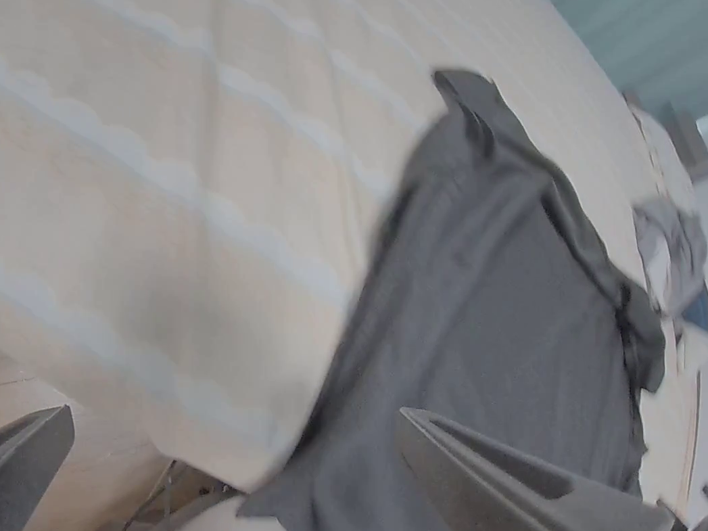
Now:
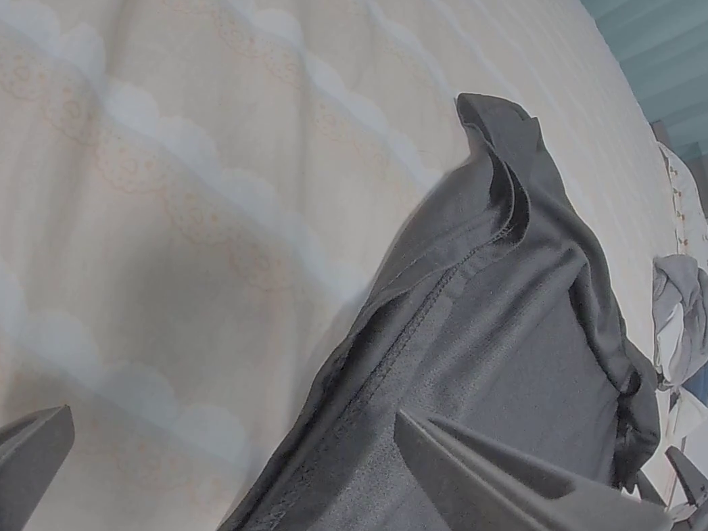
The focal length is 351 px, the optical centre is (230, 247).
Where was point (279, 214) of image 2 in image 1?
[329, 140]
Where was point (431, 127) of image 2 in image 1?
[414, 91]
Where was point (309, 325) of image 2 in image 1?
[360, 209]
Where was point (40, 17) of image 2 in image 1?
[160, 22]
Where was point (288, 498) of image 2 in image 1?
[372, 318]
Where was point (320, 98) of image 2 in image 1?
[340, 73]
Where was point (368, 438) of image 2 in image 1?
[414, 281]
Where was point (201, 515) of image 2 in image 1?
[314, 341]
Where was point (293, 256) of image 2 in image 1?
[342, 165]
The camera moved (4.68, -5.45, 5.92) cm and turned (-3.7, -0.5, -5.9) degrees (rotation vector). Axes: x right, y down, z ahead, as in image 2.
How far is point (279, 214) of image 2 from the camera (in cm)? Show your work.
Same point in image 1: (329, 140)
Lens distortion: small
Corrected for the turn = (329, 140) rotated by (3.7, 0.5, 5.9) degrees = (346, 126)
Parallax in y = 126 - 214 = -88 px
Pixels from centre = 126 - 247 = -121 px
Depth = (focal length · move down - pixels from centre · move ahead) / parallax = (351 · (-5.45) - (-121) · 5.92) / (-88) = (-1912.95 - (-716.32)) / (-88) = -1196.63 / (-88) = 13.6 cm
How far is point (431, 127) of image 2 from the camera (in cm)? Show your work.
Same point in image 1: (414, 91)
Lens distortion: too large to triangulate
Depth by eye ≈ 16.9 cm
